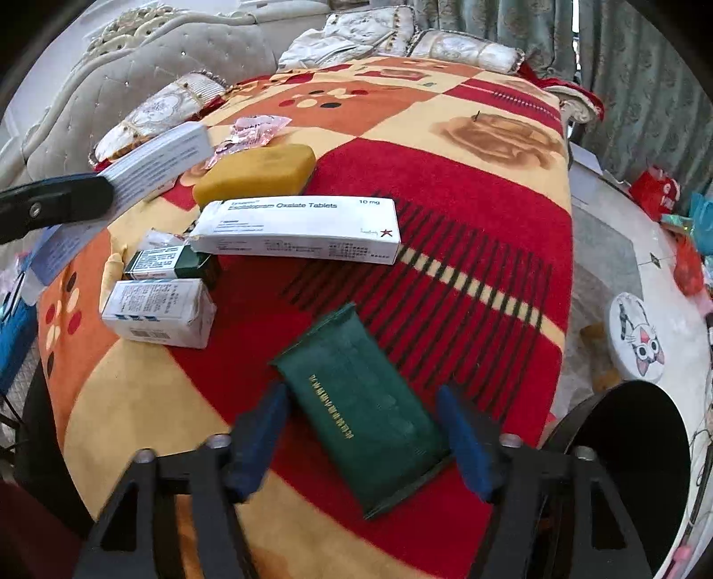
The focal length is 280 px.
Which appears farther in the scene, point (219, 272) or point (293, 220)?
point (219, 272)

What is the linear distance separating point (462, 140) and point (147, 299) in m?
0.317

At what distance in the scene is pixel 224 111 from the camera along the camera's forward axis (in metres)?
0.421

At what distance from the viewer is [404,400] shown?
0.369 ft

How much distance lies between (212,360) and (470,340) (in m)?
0.138

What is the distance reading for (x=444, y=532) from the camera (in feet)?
0.288

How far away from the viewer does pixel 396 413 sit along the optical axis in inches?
4.32

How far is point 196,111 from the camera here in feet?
2.378

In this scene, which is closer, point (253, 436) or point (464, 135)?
point (253, 436)

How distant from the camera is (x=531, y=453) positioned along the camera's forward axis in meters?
0.065

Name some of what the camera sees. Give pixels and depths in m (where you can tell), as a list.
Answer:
- black round bin (632, 467)
- dark green packet (352, 365): 0.121 m
- long white tablet box (299, 226): 0.139 m

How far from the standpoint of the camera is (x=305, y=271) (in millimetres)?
161

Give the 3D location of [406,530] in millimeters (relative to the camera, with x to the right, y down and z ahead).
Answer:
(21, 91, 90)

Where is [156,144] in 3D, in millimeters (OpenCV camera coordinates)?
(-93, -79, 82)

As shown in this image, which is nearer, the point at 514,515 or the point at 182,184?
the point at 514,515

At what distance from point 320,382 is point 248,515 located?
0.246ft

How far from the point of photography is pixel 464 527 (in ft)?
0.288

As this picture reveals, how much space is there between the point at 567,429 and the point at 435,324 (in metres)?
0.105
